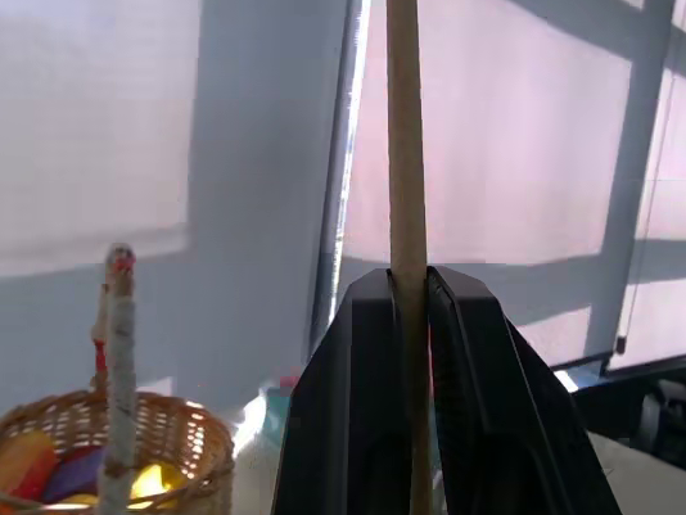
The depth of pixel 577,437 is 62 mm.
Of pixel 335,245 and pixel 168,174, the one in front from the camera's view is pixel 168,174.
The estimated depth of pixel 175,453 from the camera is 454 mm.
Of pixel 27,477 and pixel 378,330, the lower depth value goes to pixel 378,330.
